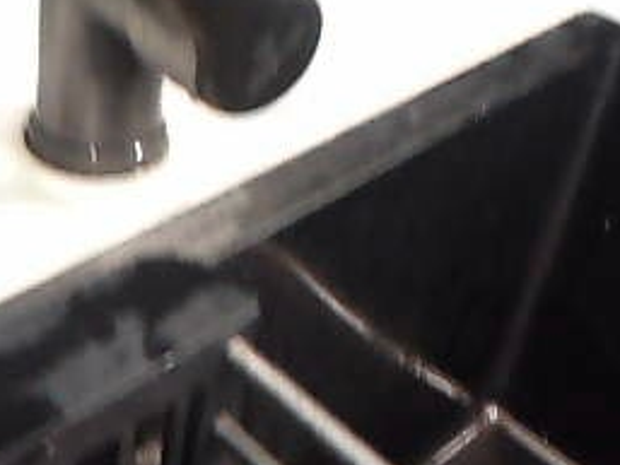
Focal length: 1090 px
Q1. Estimate the true distance between pixel (131, 239) and pixel (379, 314). No need to be exact.
A1. Approximately 0.13 m

Q2. Give me the range from the camera to pixel (131, 239). No need to be exact.
A2. Approximately 0.32 m

Q3. Pixel (75, 196) or pixel (601, 49): which one is nearer the camera?
A3. Pixel (75, 196)

Q4. Find the distance between pixel (413, 309) and the camera. No need to be exact.
A4. Approximately 0.44 m

